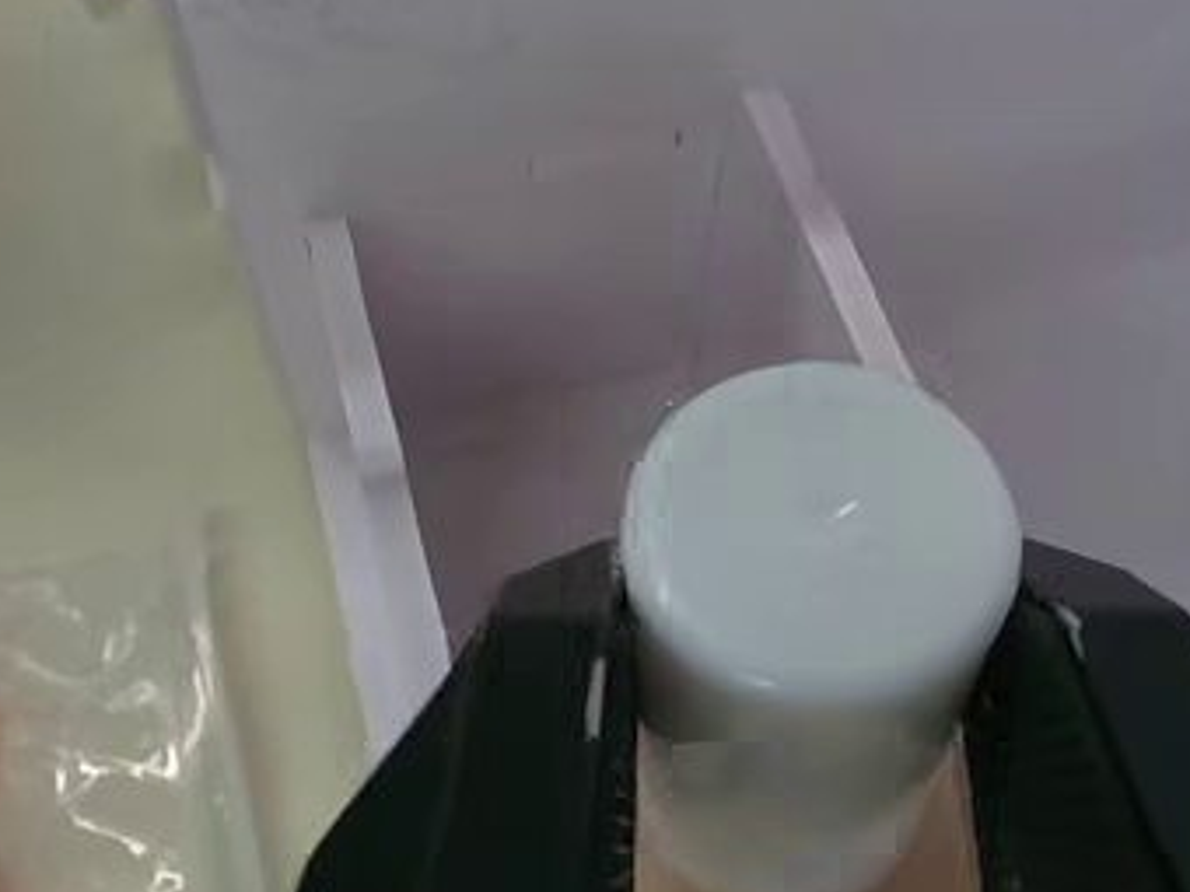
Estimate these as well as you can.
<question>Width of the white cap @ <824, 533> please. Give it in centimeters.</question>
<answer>The real-world width of the white cap @ <824, 533> is close to 2.5 cm.</answer>
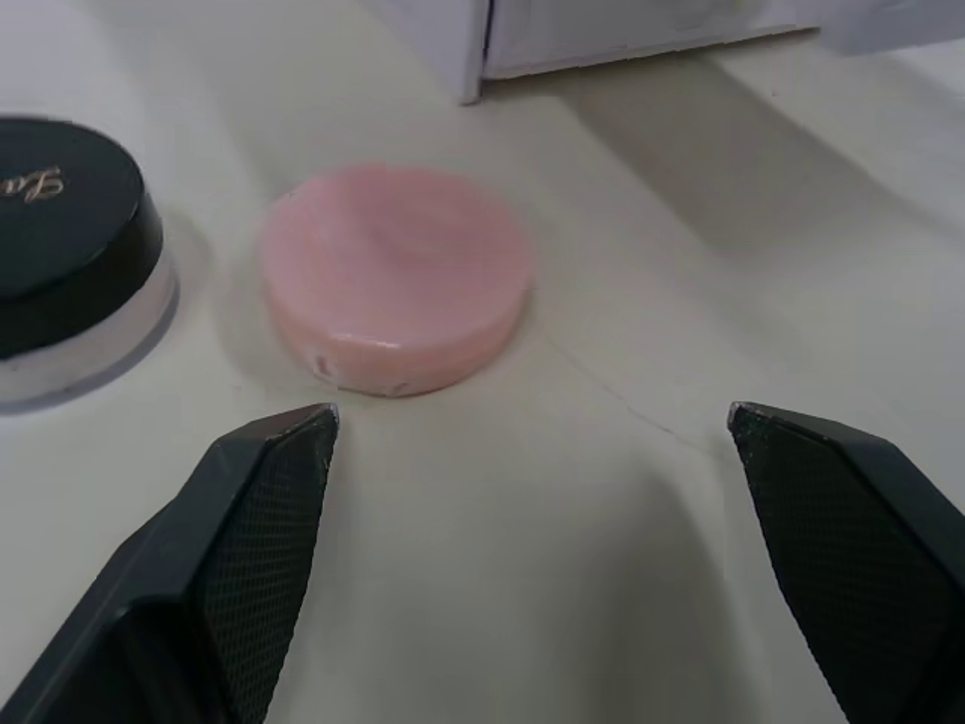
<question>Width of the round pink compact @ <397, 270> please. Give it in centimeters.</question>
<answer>The real-world width of the round pink compact @ <397, 270> is close to 5.3 cm.</answer>
